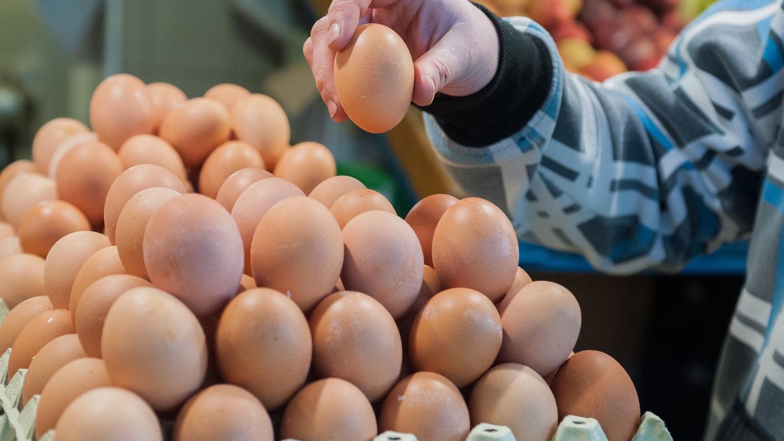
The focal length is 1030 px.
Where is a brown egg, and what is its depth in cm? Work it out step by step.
Location: (155, 347)
Edges: (126, 292), (181, 402)
Size in pixels = sqrt((181 - 126)**2 + (402 - 292)**2) = 123 px
Actual size ~ 5.4 cm
Depth = focal length * actual size / size in pixels = 1030 * 5.4 / 123 = 45.2 cm
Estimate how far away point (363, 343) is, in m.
0.487
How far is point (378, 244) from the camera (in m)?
0.515
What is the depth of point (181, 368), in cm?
45.6
